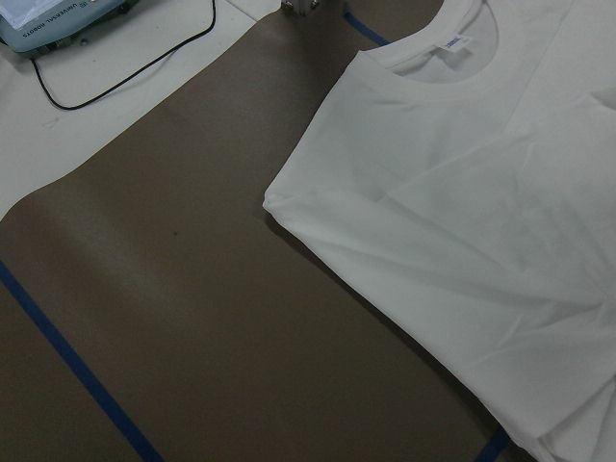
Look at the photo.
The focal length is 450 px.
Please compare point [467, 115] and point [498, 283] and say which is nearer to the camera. Point [498, 283].
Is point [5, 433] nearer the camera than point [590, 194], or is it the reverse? Point [5, 433].
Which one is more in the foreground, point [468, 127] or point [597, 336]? Point [597, 336].
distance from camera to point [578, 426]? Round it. 30 cm.
